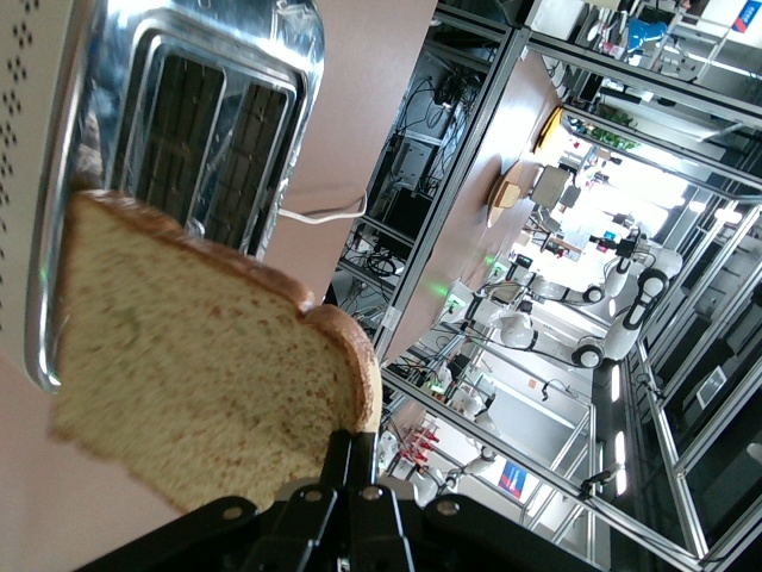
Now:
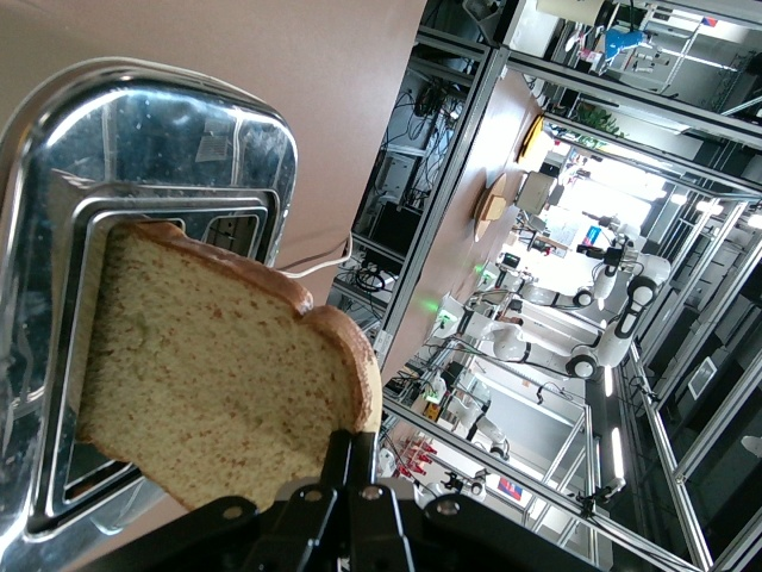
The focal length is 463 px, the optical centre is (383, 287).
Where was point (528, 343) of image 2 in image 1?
[535, 332]
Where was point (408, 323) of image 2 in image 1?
[417, 303]
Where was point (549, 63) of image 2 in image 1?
[570, 45]
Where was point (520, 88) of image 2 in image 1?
[540, 74]
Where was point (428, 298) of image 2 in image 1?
[437, 281]
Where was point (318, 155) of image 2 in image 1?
[339, 104]
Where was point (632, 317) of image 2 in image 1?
[641, 308]
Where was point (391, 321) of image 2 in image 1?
[400, 297]
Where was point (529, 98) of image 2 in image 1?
[548, 86]
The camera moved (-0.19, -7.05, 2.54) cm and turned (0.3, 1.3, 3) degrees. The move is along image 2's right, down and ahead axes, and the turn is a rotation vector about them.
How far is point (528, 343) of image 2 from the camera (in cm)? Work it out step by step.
In image 1: (535, 332)
Lens distortion: small
Without the rotation = (535, 332) rotated by (-0.3, -1.3, -3) degrees = (526, 326)
Disparity in y = 326 - 343 = -17 px
Pixels from centre = 326 - 287 = 39 px
Depth = (focal length * move down - pixels from centre * move ahead) / disparity = (463 * (-7.05) - 39 * 2.54) / (-17) = (-3264.15 - 99.06) / (-17) = -3363.21 / (-17) = 197.8 cm
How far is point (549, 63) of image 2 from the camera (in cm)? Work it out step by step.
In image 1: (570, 45)
Lens distortion: small
Without the rotation = (570, 45) rotated by (-0.3, -1.3, -3) degrees = (545, 41)
Disparity in y = 41 - 63 = -22 px
Pixels from centre = 41 - 287 = -246 px
Depth = (focal length * move down - pixels from centre * move ahead) / disparity = (463 * (-7.05) - (-246) * 2.54) / (-22) = (-3264.15 - (-624.84)) / (-22) = -2639.31 / (-22) = 120.0 cm
